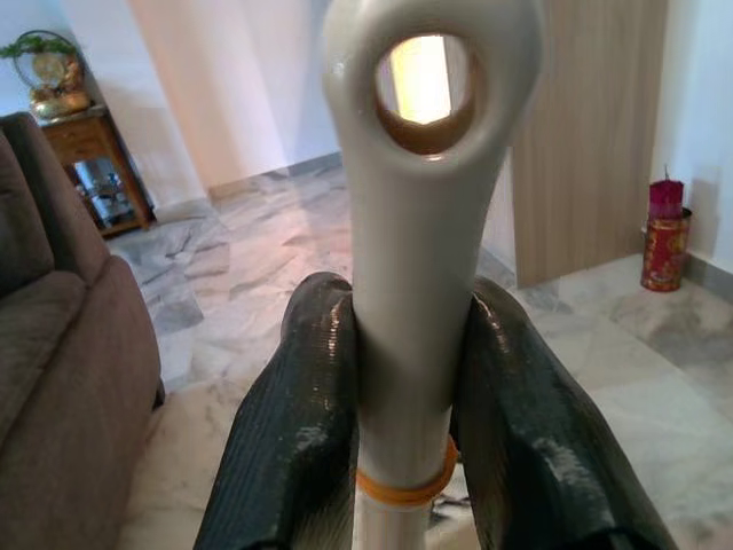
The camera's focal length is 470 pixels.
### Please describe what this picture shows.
The picture shows a pale pole with a hole through its end between two dark gripper fingers, in a room with a marble-patterned floor, a brown sofa, a wooden cabinet, and a red cylindrical container by the wall.

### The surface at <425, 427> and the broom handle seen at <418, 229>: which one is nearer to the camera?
The broom handle seen at <418, 229>

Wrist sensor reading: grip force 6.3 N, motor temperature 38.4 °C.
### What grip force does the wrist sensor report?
The reported grip force is 6.3 N.

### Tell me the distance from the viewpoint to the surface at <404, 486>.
About 10.2 centimeters

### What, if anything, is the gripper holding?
A pale pole with a holed end.

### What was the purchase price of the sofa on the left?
The photo cannot show that.

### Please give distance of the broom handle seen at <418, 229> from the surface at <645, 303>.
About 139.3 centimeters

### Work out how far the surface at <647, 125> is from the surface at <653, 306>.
About 48.9 centimeters

